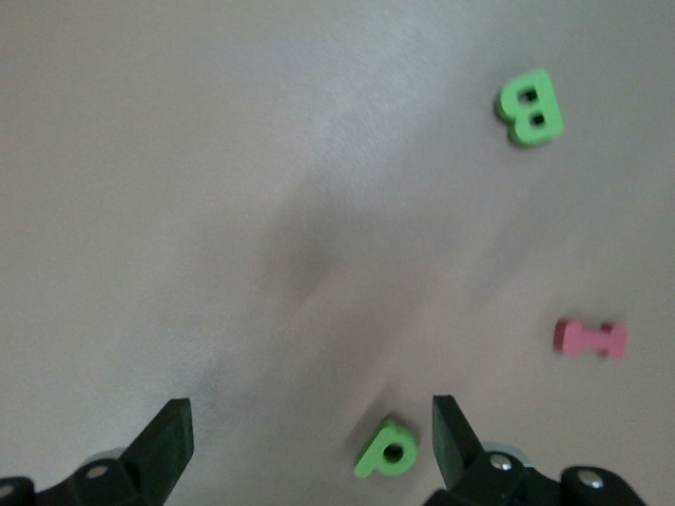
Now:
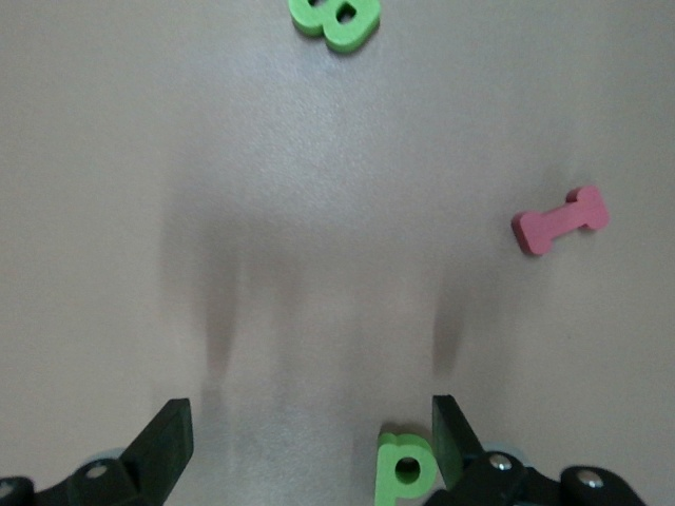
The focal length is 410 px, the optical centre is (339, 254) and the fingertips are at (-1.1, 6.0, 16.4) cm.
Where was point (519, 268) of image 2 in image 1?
[543, 354]
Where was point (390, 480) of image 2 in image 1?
[375, 458]
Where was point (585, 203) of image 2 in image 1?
[615, 337]
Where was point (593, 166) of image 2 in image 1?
[632, 313]
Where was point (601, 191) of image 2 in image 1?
[627, 333]
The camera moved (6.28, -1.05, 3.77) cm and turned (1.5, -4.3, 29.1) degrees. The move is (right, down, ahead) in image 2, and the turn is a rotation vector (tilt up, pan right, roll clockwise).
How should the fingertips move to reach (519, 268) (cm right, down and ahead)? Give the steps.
In image 1: (543, 354)
Lens distortion: small
Without the rotation = (543, 354) rotated by (-1.5, 4.3, -29.1) degrees = (610, 244)
Disparity in x = 610 - 519 = 91 px
Pixels from centre = 610 - 339 = 271 px
Depth = (focal length * move right - pixels from centre * move ahead) / disparity = (410 * 6.28 - 271 * 3.77) / 91 = (2574.8 - 1021.67) / 91 = 1553.13 / 91 = 17.1 cm
Right of the camera = (x - centre x) * depth / focal length = (519 - 339) * 17.1 / 410 = 7.5 cm
Down from the camera = (y - centre y) * depth / focal length = (268 - 254) * 17.1 / 410 = 0.6 cm
From the fingertips = (right, down, depth) - fingertips = (7.5, 0.6, 17.1) - (-1.1, 6.0, 16.4) = (8.6, -5.4, 0.7) cm
Would the fingertips close on that exact spot? no
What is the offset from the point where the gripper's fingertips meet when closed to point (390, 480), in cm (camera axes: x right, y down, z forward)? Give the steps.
In image 1: (375, 458)
Lens distortion: small
Without the rotation = (375, 458) rotated by (-1.5, 4.3, -29.1) degrees = (506, 422)
Disparity in x = 506 - 390 = 116 px
Pixels from centre = 506 - 339 = 167 px
Depth = (focal length * move right - pixels from centre * move ahead) / disparity = (410 * 6.28 - 167 * 3.77) / 116 = (2574.8 - 629.59) / 116 = 1945.21 / 116 = 16.8 cm
Right of the camera = (x - centre x) * depth / focal length = (390 - 339) * 16.8 / 410 = 2.1 cm
Down from the camera = (y - centre y) * depth / focal length = (480 - 254) * 16.8 / 410 = 9.3 cm
From the fingertips = (right, down, depth) - fingertips = (2.1, 9.3, 16.8) - (-1.1, 6.0, 16.4) = (3.2, 3.3, 0.4) cm
Would the fingertips close on that exact spot? no
